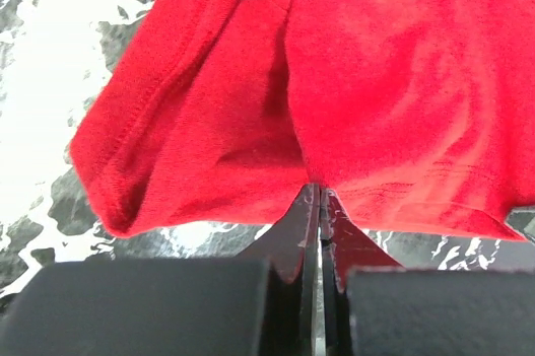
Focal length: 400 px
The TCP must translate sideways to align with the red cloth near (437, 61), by 6.0 centimeters right.
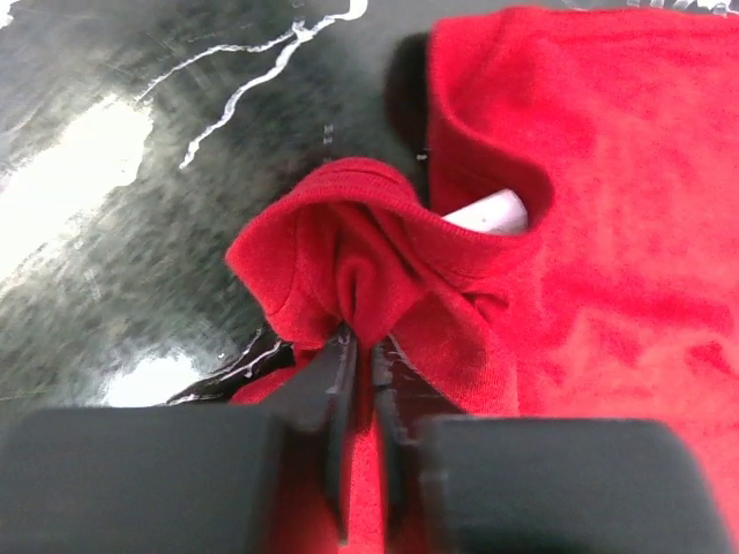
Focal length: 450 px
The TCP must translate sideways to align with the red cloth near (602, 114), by 7.8 centimeters right.
